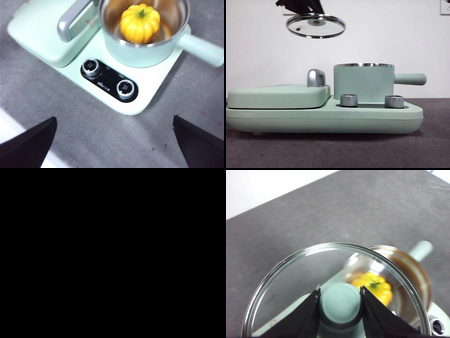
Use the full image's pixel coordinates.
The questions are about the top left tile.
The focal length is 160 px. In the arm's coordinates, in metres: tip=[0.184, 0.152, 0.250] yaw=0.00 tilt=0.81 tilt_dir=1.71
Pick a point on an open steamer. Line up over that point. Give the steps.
Open steamer: pixel (147, 49)
Where the gripper would land: (129, 142)
Error right in the image ≈ 0.039 m
Error up in the image ≈ 0.135 m
Image right, in the arm's axes = (cos(yaw), sin(yaw)) = (cos(0.00), sin(0.00)) = (1.000, 0.000)
Image up, in the arm's axes = (-sin(yaw), cos(yaw)) = (0.000, 1.000)
Move = error right * image right + error up * image up = 0.039 * (1.000, 0.000) + 0.135 * (0.000, 1.000) = (0.039, 0.135) m
Goal = tip + move = (0.184, 0.152) + (0.039, 0.135) = (0.223, 0.287) m
Length of the move = sqrt(0.039^2 + 0.135^2) = 0.141 m
Lined up before the move (within 0.02 m)? 0.141 >= 0.02, so no
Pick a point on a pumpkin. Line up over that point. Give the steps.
Pumpkin: pixel (140, 23)
Where the gripper would land: (129, 142)
Error right in the image ≈ 0.032 m
Error up in the image ≈ 0.208 m
Image right, in the arm's axes = (cos(yaw), sin(yaw)) = (cos(0.00), sin(0.00)) = (1.000, 0.000)
Image up, in the arm's axes = (-sin(yaw), cos(yaw)) = (0.000, 1.000)
Move = error right * image right + error up * image up = 0.032 * (1.000, 0.000) + 0.208 * (0.000, 1.000) = (0.032, 0.208) m
Goal = tip + move = (0.184, 0.152) + (0.032, 0.208) = (0.216, 0.360) m
Length of the move = sqrt(0.032^2 + 0.208^2) = 0.210 m
Lined up before the move (within 0.02 m)? 0.210 >= 0.02, so no
